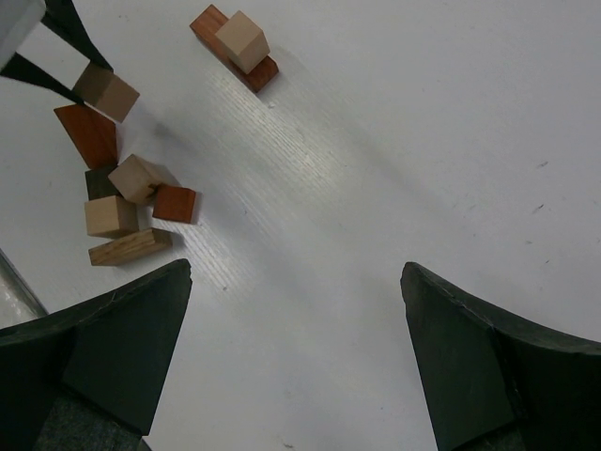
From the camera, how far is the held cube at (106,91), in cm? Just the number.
27.0
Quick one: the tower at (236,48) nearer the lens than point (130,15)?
yes
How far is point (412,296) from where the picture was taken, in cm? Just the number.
13.3
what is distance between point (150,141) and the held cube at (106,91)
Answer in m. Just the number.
0.075
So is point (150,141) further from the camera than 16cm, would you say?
yes
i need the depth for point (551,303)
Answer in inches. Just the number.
11.2
